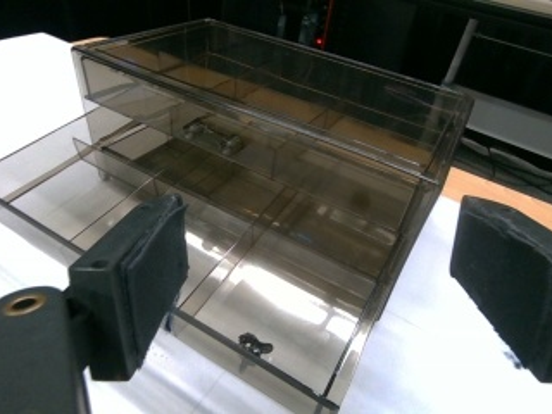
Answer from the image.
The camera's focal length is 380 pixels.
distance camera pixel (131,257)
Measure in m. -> About 0.071 m.
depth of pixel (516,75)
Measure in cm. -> 136.4 cm from the camera.
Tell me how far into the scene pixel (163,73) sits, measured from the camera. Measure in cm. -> Depth: 29.5 cm.
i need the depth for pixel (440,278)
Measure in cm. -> 26.0 cm.
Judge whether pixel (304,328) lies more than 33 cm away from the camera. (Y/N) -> N
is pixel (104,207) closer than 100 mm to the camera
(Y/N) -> N
